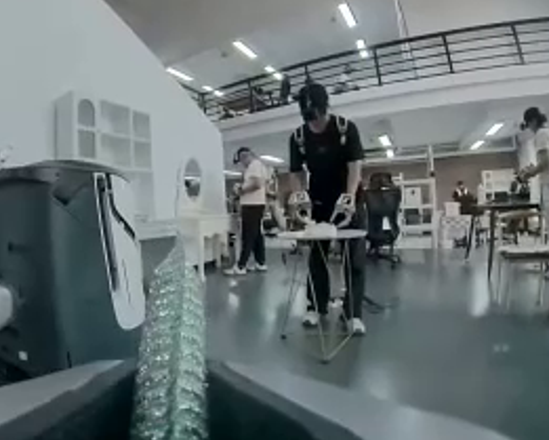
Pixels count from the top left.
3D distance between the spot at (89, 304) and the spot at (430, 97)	526 cm
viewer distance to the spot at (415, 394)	129 cm
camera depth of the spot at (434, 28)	478 cm
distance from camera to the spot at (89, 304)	109 cm
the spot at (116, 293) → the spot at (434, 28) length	603 cm
